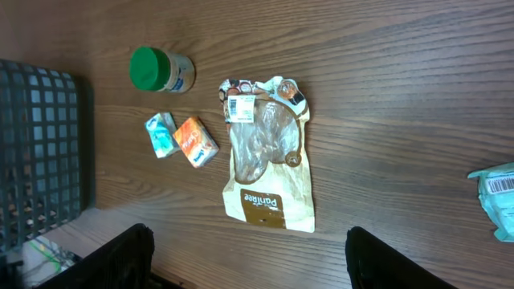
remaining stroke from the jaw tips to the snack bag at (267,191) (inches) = 9.6
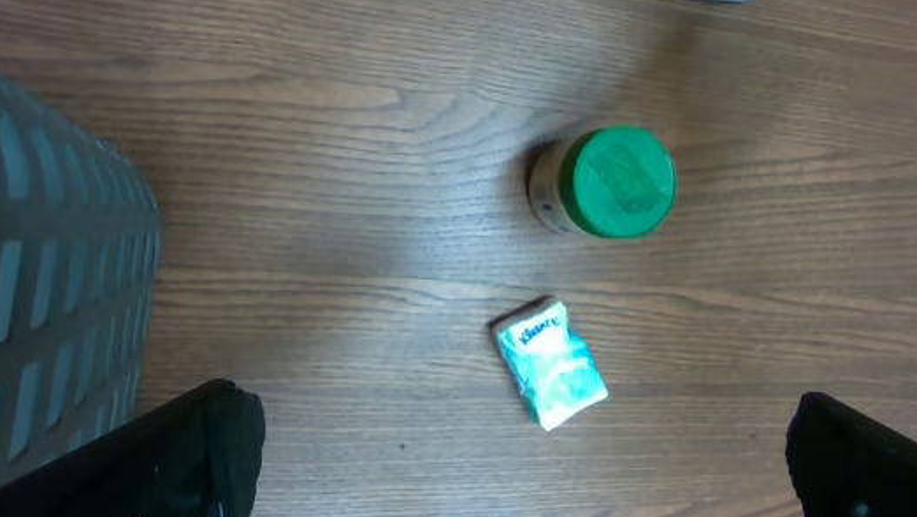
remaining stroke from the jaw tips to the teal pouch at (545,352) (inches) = 8.7
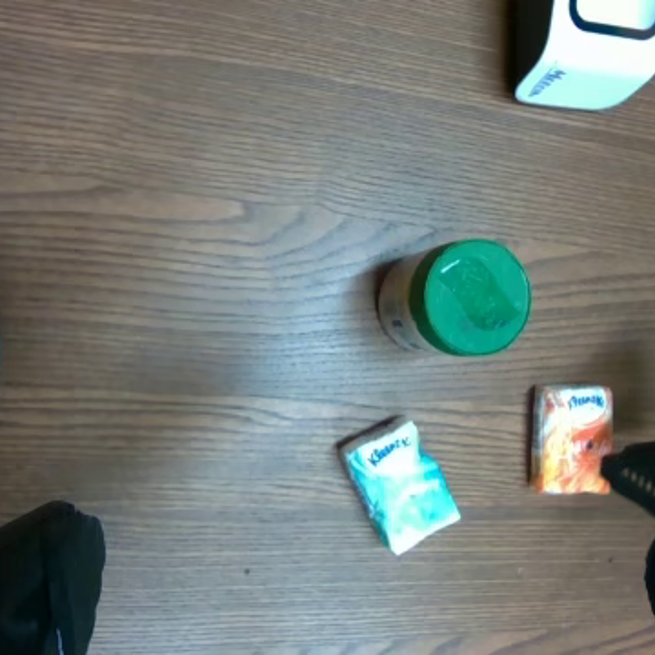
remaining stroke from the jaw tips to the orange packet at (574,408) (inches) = 10.7
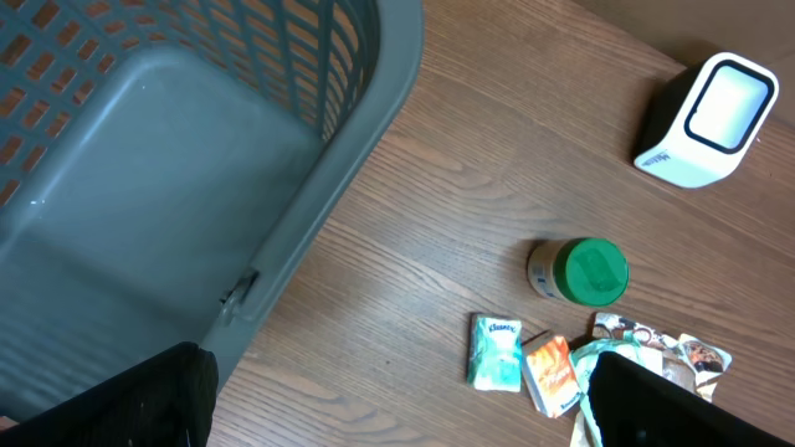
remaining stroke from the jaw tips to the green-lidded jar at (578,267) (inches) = 9.9
